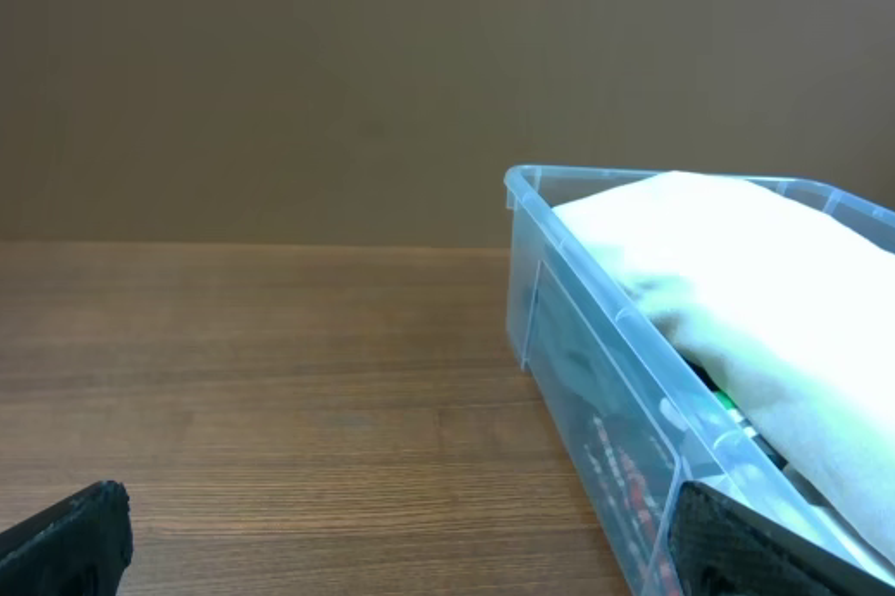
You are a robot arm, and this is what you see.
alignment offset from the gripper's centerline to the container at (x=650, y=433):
0.10 meters right, 0.07 meters down
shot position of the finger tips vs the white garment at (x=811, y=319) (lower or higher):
lower
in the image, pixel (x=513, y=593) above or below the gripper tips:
below
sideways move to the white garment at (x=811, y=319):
0.19 meters right
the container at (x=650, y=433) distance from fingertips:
0.17 meters
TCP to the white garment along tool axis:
0.16 meters
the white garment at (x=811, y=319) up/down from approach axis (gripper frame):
0.05 meters down
